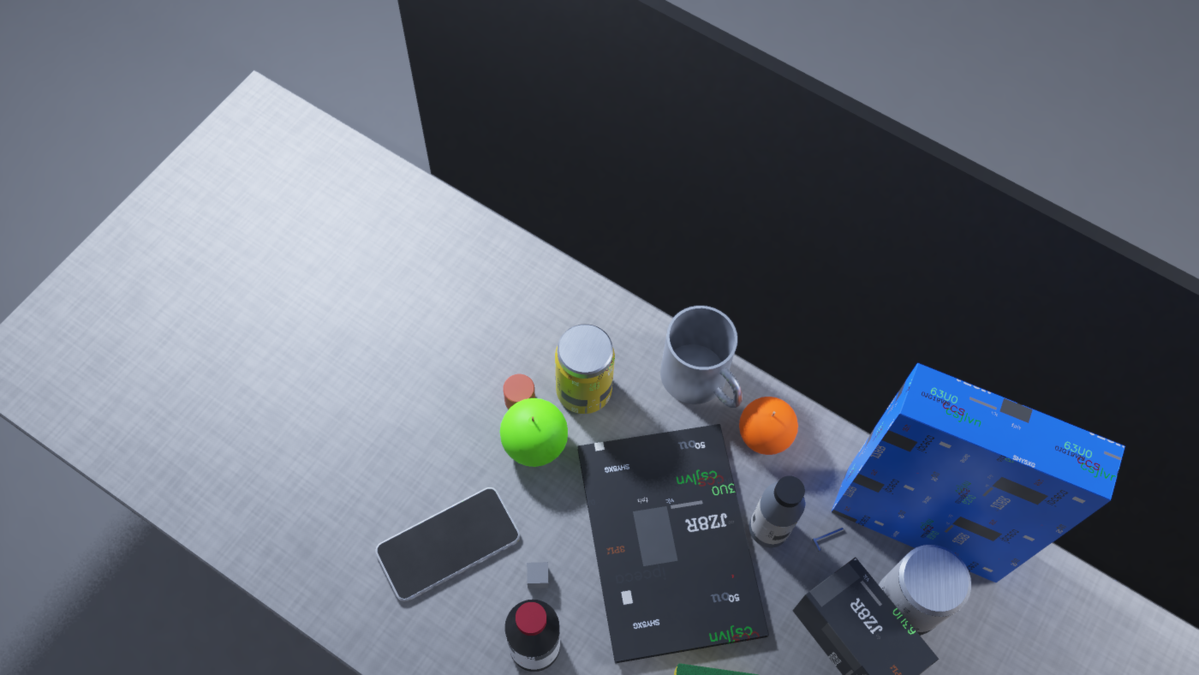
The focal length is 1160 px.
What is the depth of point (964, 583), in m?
1.181
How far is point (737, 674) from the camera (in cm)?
120.5
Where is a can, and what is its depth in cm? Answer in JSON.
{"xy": [928, 586], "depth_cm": 117.9}
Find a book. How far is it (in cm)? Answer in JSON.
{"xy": [670, 544], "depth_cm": 129.2}
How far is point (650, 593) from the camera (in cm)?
126.8
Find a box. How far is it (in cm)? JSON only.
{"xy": [975, 474], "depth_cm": 108.9}
